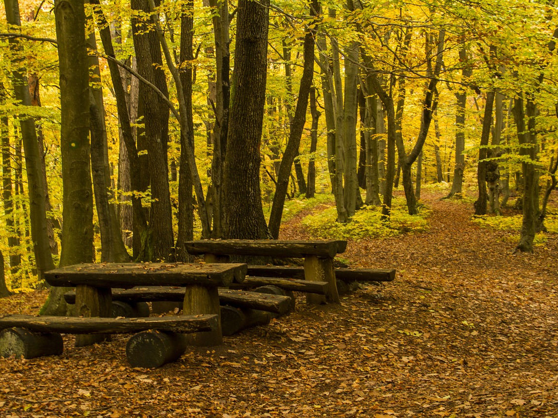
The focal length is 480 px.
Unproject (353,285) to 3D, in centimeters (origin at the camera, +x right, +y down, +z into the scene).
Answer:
(131, 134, 843)

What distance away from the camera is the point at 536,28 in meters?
9.15

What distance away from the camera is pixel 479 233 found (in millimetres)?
16049

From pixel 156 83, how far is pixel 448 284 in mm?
7511

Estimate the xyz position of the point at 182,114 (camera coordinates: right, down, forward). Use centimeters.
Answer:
(-188, -186, 934)

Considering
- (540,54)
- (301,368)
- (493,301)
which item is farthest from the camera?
(540,54)

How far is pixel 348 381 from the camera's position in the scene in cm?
506

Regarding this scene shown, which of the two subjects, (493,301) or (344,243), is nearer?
(344,243)

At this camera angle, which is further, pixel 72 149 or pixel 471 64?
pixel 471 64

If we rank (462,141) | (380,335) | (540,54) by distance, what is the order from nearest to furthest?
(380,335) < (540,54) < (462,141)

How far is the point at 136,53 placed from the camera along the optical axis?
9.96m

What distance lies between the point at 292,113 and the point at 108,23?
617 inches

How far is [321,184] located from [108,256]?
119 feet

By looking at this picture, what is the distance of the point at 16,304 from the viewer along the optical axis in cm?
1072

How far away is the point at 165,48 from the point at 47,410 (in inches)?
277

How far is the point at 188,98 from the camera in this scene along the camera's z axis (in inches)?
424

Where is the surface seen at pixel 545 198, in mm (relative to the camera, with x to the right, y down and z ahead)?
(8871, -359, 16122)

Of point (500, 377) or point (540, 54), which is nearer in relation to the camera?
point (500, 377)

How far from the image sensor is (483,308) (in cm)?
846

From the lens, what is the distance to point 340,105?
1646cm

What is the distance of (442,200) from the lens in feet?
80.9

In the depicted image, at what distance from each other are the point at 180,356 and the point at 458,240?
12.0 metres

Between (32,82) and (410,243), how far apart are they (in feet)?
41.6
